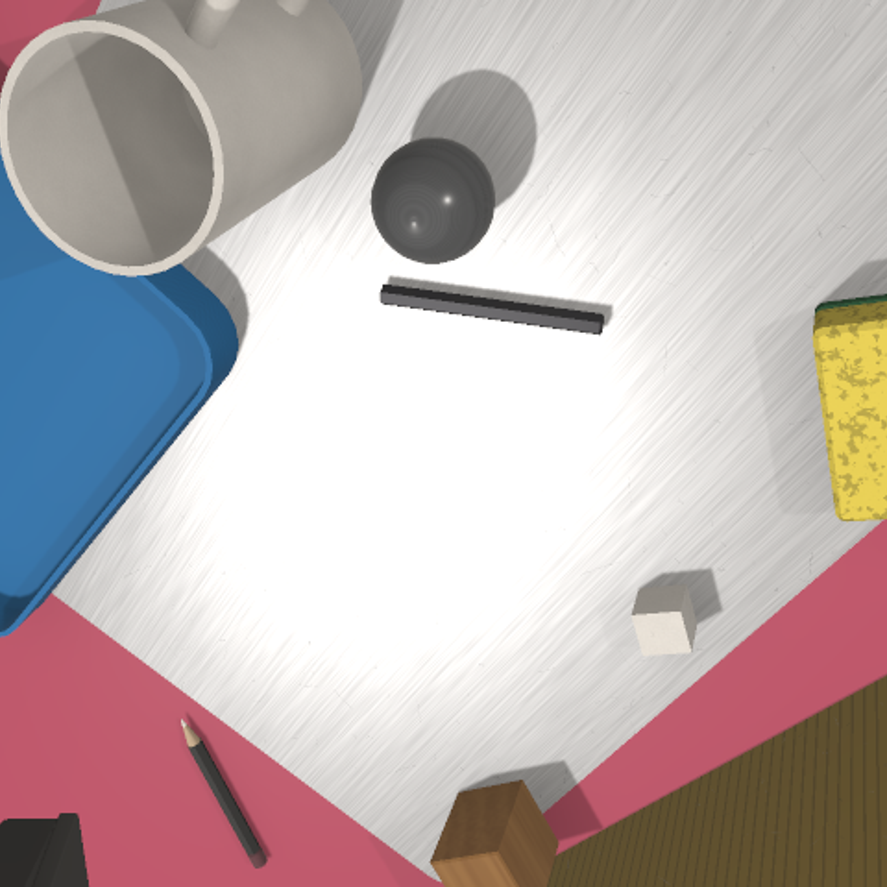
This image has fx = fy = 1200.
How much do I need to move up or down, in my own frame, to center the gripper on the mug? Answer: The up/down move of the end effector in its own frame that lines it up with the mug is 2.3 cm up.
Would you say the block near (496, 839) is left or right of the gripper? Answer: To reach the block near (496, 839), the hand has to go right.
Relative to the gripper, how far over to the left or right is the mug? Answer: The sideways correction needed to align the end effector with the mug is 10.1 cm to the left.
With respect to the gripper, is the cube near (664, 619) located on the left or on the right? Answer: The cube near (664, 619) lies to the gripper's right.
